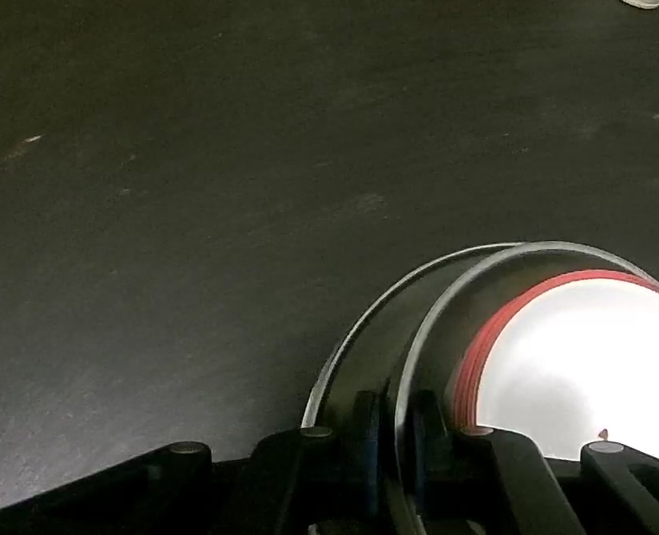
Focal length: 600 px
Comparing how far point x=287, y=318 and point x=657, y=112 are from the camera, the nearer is point x=287, y=318.
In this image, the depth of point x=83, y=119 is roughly two hundred thirty-eight millimetres.
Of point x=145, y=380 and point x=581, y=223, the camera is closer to point x=145, y=380.
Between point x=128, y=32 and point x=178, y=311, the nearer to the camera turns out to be point x=178, y=311.
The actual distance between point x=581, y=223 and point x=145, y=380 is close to one hundred ninety-four millimetres.
